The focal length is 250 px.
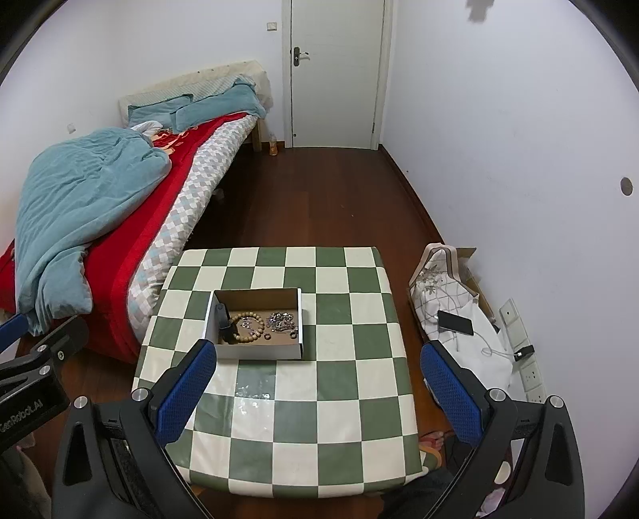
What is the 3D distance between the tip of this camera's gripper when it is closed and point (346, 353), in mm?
353

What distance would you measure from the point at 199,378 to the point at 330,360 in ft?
1.26

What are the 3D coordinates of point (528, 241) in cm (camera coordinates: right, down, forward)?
(71.3, -10.1, 60.2)

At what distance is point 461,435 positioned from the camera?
64 mm

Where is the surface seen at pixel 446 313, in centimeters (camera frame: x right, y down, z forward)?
(45.6, 14.9, 78.3)

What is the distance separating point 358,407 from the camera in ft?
1.26

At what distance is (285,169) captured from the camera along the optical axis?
1873mm

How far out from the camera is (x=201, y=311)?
19.88 inches

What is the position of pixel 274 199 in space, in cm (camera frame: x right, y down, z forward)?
(-28.9, -47.2, 156.8)

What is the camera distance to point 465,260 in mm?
884

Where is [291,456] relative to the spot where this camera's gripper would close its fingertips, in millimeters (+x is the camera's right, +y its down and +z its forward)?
(-44, 271, 193)

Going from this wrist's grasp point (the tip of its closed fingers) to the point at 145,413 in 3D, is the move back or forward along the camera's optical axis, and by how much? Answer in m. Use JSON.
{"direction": "back", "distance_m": 0.074}

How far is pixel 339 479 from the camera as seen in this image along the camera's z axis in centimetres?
29.6

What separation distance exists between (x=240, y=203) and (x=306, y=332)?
130.5 cm

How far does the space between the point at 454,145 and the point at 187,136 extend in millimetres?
1568

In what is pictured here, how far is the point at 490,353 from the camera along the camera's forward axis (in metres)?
0.63

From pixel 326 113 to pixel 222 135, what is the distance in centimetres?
116.0

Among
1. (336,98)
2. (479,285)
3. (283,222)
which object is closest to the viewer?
(479,285)

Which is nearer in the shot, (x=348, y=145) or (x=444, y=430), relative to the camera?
(x=444, y=430)

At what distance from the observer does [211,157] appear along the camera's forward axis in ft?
3.39

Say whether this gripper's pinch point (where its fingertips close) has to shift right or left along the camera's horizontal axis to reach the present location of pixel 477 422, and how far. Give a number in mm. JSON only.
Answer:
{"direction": "right", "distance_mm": 52}

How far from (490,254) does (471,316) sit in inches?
10.81

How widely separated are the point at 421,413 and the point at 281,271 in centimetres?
70.3

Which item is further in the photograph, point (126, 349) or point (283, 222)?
point (283, 222)

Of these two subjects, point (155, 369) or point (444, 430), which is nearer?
point (155, 369)

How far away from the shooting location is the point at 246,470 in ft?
0.98

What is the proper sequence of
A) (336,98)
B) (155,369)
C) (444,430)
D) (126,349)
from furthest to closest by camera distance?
(336,98) → (444,430) → (126,349) → (155,369)
